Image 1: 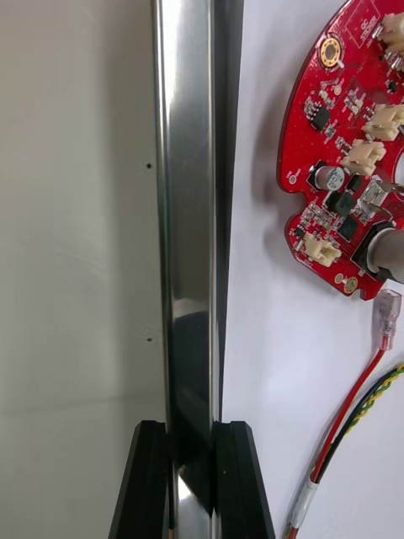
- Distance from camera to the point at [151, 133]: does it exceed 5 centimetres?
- Yes
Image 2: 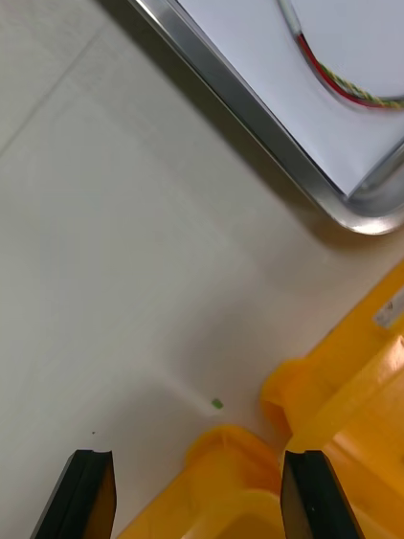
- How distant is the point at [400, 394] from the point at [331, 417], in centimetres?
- 11.0 centimetres
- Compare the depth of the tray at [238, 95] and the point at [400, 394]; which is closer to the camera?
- The tray at [238, 95]
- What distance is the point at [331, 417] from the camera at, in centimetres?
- 17.7 centimetres
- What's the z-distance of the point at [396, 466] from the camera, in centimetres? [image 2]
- 27.0 centimetres
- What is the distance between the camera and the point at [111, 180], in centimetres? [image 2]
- 20.5 centimetres
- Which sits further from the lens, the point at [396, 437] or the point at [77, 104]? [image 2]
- The point at [396, 437]
